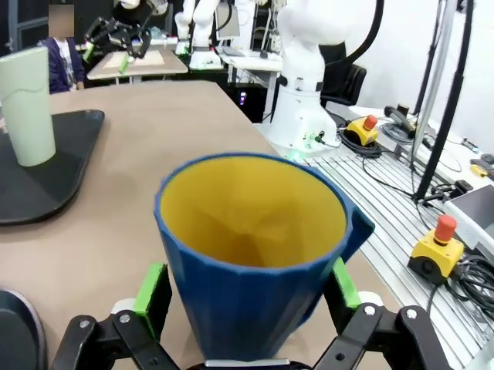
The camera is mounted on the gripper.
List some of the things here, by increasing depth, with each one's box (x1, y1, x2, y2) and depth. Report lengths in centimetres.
1. black tray: [0, 110, 104, 226], 25.9 cm
2. black office chair: [320, 42, 367, 107], 221.9 cm

